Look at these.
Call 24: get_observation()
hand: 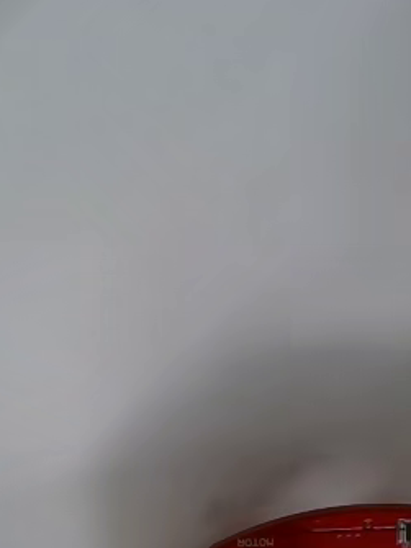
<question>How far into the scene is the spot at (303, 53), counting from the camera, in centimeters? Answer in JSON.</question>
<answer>{"result_cm": 10}</answer>
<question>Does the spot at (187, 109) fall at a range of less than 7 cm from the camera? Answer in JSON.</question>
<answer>{"result": false}</answer>
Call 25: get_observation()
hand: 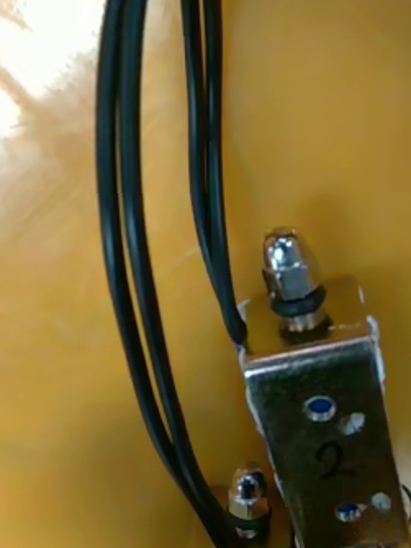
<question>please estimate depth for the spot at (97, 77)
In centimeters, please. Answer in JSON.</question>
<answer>{"result_cm": 7}</answer>
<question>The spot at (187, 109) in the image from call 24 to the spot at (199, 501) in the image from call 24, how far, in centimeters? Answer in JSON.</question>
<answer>{"result_cm": 7}</answer>
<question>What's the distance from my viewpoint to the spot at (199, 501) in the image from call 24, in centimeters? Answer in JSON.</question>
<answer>{"result_cm": 13}</answer>
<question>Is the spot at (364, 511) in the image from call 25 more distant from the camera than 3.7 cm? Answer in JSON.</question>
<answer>{"result": true}</answer>
